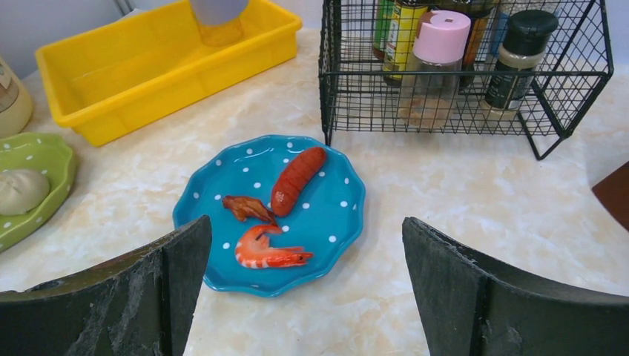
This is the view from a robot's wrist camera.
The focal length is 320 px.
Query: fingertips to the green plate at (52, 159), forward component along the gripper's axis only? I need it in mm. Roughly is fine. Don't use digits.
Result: Two hundred eleven millimetres
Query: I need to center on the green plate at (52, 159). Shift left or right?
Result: Left
